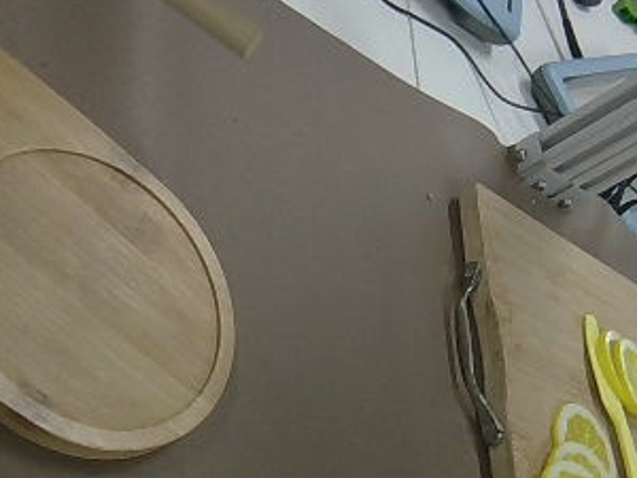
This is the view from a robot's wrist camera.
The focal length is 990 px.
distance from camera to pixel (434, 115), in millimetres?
664 mm

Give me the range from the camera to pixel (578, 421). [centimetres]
57.5 cm

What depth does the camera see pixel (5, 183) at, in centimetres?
38.3 cm

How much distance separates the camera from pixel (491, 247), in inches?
23.8 in

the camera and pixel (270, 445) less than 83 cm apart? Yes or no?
yes

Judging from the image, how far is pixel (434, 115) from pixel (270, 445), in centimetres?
30.8 cm

